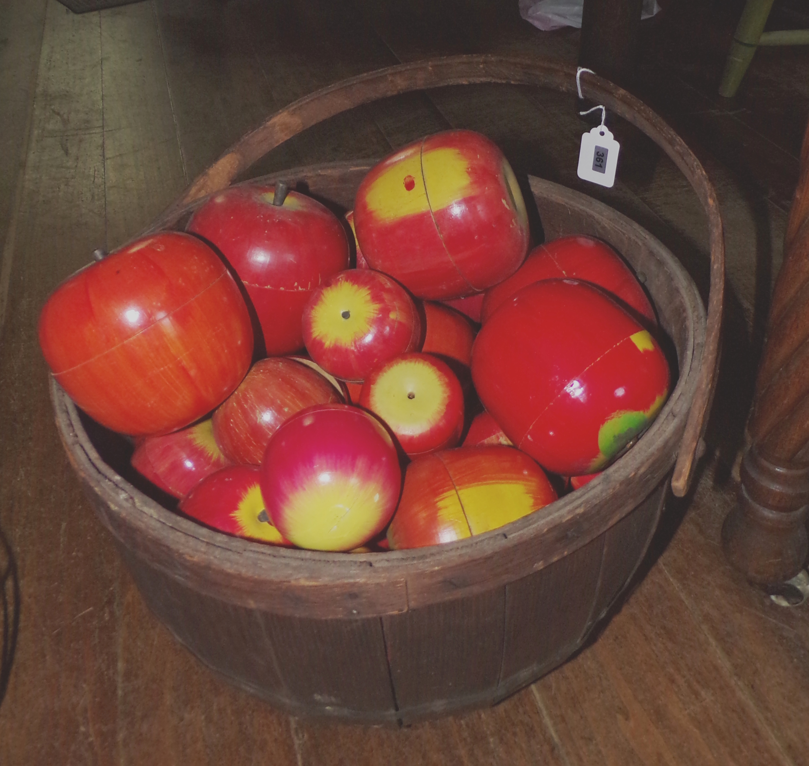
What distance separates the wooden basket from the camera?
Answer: Looks like 21.8 inches.
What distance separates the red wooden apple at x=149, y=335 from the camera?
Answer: Looks like 24.6 inches.
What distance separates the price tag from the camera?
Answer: Looks like 29.7 inches.
